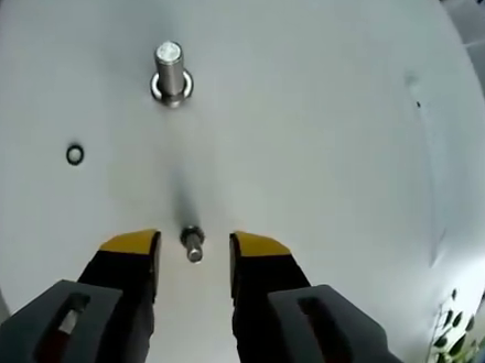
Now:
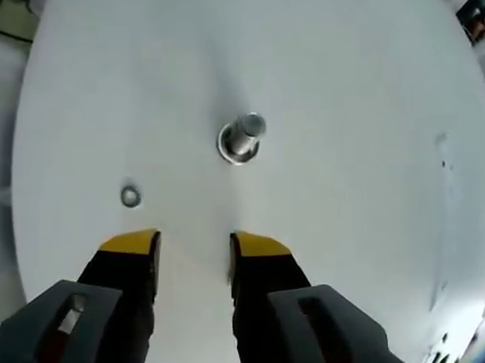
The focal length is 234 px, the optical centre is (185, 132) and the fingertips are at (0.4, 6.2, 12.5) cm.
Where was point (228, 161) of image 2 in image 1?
[165, 105]
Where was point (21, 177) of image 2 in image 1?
out of view
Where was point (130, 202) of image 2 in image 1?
[75, 160]
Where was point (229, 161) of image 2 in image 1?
[166, 105]
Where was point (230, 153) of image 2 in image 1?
[166, 96]
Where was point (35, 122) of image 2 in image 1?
out of view
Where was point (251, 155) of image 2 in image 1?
[187, 94]
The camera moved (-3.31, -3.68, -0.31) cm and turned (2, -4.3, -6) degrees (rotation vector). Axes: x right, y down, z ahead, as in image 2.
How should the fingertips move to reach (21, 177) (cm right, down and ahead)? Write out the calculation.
In image 1: out of view, so can't triangulate
Depth by eye ≈ 20.8 cm
Right of the camera ≈ -18.0 cm
Down from the camera ≈ 5.0 cm
From the fingertips = (right, down, depth) − fingertips = (-18.0, 5.0, 20.8) − (0.4, 6.2, 12.5) = (-18.4, -1.2, 8.3) cm
Between the fingers? no
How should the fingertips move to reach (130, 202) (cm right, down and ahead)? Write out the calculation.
In image 1: (75, 160)
Lens distortion: large, but it has little effect on this depth
With the camera's turn undone = (75, 160) rotated by (-2, 4.3, 6) degrees = (93, 157)
Shift in y = 157 − 202 = -45 px
Pixels from centre = 157 − 132 = 25 px
Depth = (focal length × move down − pixels from centre × move ahead) / shift = (234 × (-3.68) − 25 × (-0.31)) / (-45) = (-861.12 − (-7.75)) / (-45) = -853.37 / (-45) = 19.0 cm
Right of the camera ≈ -4.7 cm
Down from the camera ≈ 6.0 cm
From the fingertips = (right, down, depth) − fingertips = (-4.7, 6.0, 19.0) − (0.4, 6.2, 12.5) = (-5.1, -0.2, 6.5) cm
Between the fingers? no
